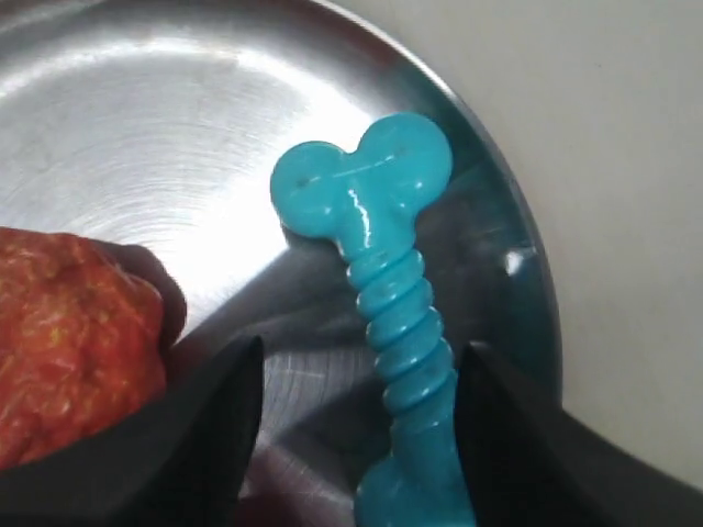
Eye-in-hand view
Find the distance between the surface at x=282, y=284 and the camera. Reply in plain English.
Somewhere near 18.2 cm.
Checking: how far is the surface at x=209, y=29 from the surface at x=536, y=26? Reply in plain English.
Best guess: 11.9 cm.
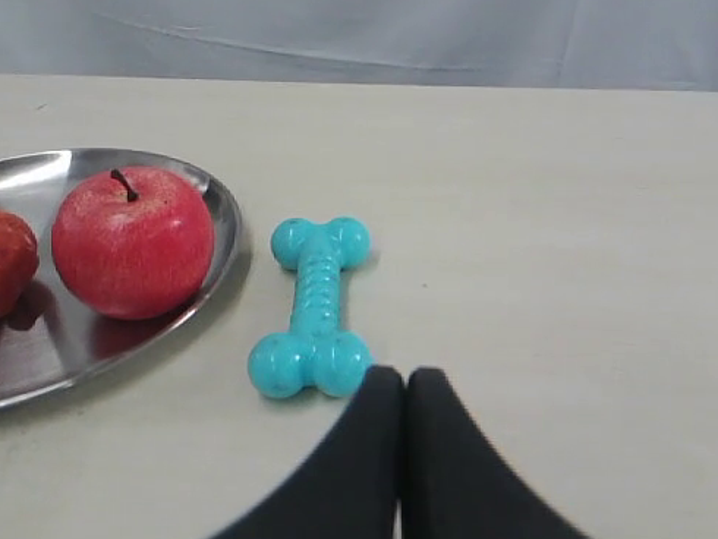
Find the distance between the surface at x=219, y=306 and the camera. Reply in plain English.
Somewhere near 42.4 cm.
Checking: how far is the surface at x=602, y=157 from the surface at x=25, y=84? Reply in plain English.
Best guess: 54.2 cm.
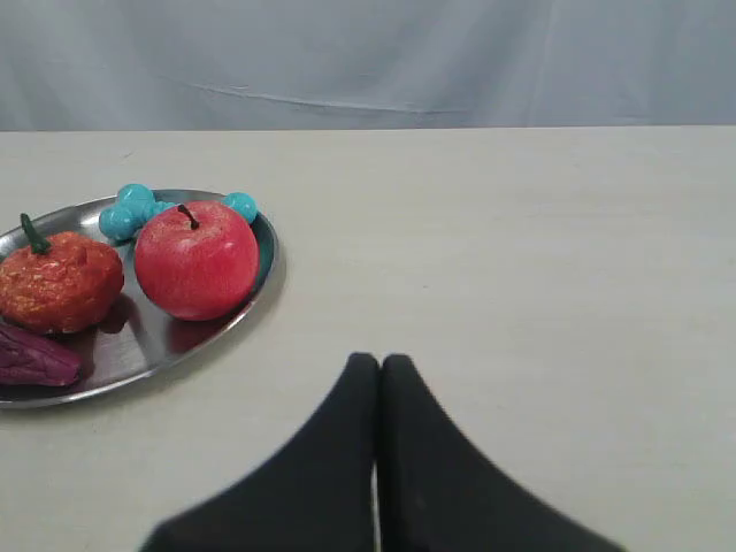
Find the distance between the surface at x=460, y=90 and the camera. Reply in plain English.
Somewhere near 102.8 cm.
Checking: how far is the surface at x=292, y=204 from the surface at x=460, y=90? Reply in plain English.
Best guess: 59.3 cm.
